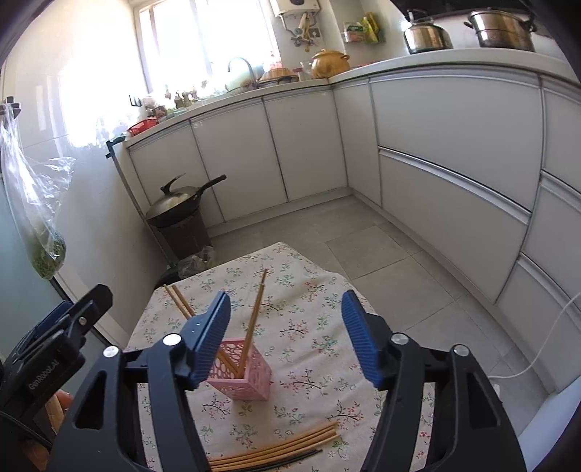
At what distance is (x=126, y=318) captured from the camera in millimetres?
667

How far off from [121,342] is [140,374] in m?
0.64

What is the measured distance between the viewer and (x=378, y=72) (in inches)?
24.39

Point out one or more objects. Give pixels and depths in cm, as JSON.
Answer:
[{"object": "leaning chopstick", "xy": [253, 320], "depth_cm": 29.3}, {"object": "basket", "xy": [251, 381], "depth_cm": 26.0}]

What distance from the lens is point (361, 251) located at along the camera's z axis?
0.97 meters

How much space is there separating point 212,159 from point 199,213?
314mm

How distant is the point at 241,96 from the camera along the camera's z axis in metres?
0.98

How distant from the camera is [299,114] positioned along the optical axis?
1.10m

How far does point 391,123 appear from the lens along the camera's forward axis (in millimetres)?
726

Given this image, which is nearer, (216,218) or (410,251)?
(410,251)

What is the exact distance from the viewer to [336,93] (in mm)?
1034

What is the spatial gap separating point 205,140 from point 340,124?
0.77 m

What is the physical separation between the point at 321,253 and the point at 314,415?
804 millimetres

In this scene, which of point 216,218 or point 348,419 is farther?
point 216,218

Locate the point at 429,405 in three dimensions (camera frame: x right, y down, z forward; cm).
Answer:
(21.7, 25.2, 21.5)

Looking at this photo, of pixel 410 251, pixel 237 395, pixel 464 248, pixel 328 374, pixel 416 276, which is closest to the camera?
pixel 237 395

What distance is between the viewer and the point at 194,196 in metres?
0.94

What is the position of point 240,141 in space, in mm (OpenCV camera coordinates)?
(-248, -534, 1109)
